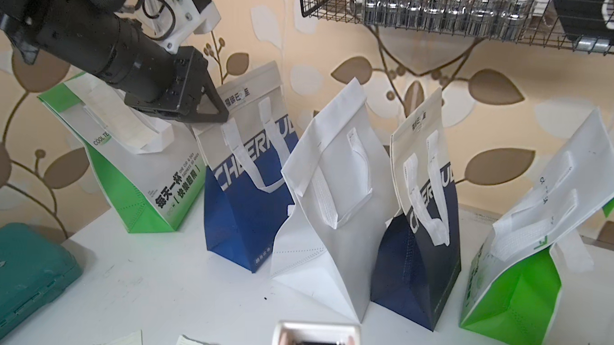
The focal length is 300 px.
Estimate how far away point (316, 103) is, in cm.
66.1
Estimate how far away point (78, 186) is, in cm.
68.9
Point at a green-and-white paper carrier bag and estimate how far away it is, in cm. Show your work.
Pixel: (513, 290)
Opposite edges: (489, 336), (608, 136)
Size in the image = sqrt((608 - 489)^2 + (336 - 136)^2) = 233 px
Physical size: about 26.4 cm
Distance = focal length * physical size / size in the image = 300 * 26.4 / 233 = 34.0 cm
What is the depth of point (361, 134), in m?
0.468
